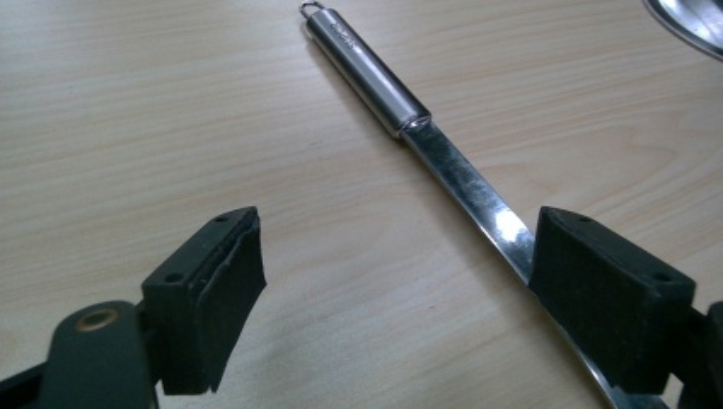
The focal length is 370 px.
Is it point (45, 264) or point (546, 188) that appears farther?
point (546, 188)

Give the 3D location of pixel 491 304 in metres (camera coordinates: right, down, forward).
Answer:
(0.051, 0.039, 0.144)

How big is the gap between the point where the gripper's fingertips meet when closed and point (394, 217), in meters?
0.05

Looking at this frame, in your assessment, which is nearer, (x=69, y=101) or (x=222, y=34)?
(x=69, y=101)

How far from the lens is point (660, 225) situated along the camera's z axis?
0.17m

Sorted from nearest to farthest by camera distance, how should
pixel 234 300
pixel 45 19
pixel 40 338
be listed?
pixel 234 300 → pixel 40 338 → pixel 45 19

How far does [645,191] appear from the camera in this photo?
0.591 feet

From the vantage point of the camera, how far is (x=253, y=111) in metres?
0.19

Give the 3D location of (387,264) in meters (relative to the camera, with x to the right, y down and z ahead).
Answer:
(0.011, 0.024, 0.149)

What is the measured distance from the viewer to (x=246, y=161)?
0.17 metres

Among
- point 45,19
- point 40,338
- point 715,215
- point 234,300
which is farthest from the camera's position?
point 45,19

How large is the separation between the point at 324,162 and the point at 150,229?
3.09 inches

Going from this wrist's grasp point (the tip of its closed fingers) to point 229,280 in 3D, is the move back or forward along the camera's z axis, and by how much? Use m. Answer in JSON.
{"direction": "back", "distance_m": 0.034}

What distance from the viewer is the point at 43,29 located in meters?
0.21

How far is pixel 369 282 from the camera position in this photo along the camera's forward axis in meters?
0.14

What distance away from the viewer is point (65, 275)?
137mm

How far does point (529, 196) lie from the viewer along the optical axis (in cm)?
17.3

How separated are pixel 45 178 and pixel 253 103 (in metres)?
0.10

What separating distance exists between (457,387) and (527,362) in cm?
2.8

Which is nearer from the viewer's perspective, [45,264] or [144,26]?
[45,264]

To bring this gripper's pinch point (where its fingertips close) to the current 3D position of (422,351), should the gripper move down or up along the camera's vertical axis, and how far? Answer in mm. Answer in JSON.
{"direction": "down", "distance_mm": 45}

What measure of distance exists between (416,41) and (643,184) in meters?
0.15

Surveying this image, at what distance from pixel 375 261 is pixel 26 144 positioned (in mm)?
167

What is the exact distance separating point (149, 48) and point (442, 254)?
0.20m

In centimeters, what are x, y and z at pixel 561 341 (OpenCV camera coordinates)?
(7.5, 5.2, 13.9)

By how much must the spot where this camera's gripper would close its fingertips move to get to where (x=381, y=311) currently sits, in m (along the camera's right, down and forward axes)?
(-0.002, 0.033, 0.026)

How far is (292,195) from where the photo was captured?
0.16 meters
